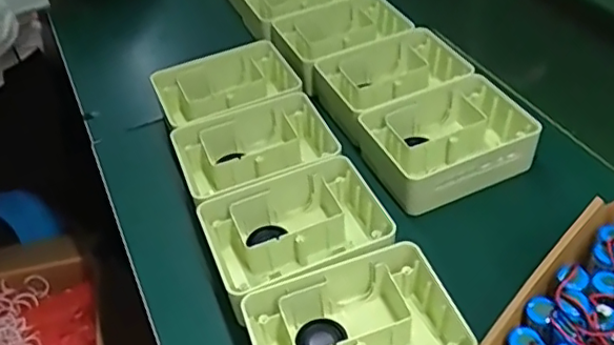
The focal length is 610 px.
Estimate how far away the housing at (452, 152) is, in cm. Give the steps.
Endpoints: (373, 171), (525, 110)
Physical span ≈ 15.8 cm
Span in pixels = √((525 - 373)² + (171 - 110)²) = 164 px
Depth = focal length · physical span / span in pixels = 610 · 15.8 / 164 = 58.8 cm
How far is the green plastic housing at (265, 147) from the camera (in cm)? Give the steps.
Endpoints: (180, 168), (322, 118)
Physical span ≈ 14.5 cm
Span in pixels = √((322 - 180)² + (168 - 118)²) = 151 px
Depth = focal length · physical span / span in pixels = 610 · 14.5 / 151 = 58.6 cm
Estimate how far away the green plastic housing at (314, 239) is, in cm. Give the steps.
Endpoints: (217, 268), (368, 185)
Physical span ≈ 14.5 cm
Span in pixels = √((368 - 217)² + (268 - 185)²) = 172 px
Depth = focal length · physical span / span in pixels = 610 · 14.5 / 172 = 51.4 cm
